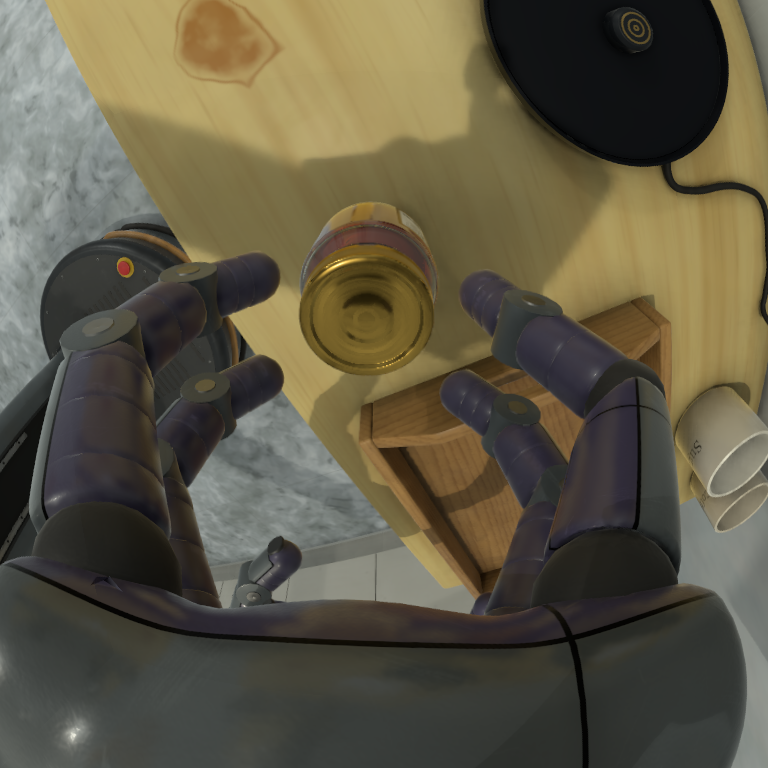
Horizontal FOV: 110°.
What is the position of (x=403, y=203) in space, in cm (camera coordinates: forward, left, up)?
(22.8, -1.2, 11.1)

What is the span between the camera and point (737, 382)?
30.6cm

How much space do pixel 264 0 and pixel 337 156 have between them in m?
0.116

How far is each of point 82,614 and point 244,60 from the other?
26.3cm

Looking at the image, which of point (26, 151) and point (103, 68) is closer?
point (103, 68)

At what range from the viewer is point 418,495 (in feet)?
1.108

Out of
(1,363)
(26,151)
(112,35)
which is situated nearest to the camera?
(112,35)

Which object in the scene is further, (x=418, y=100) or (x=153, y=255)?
(x=153, y=255)

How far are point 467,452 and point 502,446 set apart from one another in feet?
0.678

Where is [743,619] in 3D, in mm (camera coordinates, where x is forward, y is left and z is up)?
(399, -619, -406)

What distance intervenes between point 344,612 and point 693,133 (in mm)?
313

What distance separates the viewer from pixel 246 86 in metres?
0.181

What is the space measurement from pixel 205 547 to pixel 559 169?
2146mm

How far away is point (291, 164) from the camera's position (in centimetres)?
21.2

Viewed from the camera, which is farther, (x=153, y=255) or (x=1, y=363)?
(x=1, y=363)

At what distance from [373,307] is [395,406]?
5.56 inches

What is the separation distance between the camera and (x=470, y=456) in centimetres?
33.9

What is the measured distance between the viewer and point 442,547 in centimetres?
36.2

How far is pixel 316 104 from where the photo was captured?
191 millimetres

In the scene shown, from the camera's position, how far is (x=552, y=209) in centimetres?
22.6

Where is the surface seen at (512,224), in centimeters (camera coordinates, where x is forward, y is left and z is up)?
(23.4, -8.3, 10.3)

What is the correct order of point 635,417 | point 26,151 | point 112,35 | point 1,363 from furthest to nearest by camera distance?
point 1,363, point 26,151, point 112,35, point 635,417

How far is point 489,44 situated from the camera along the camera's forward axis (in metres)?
0.157
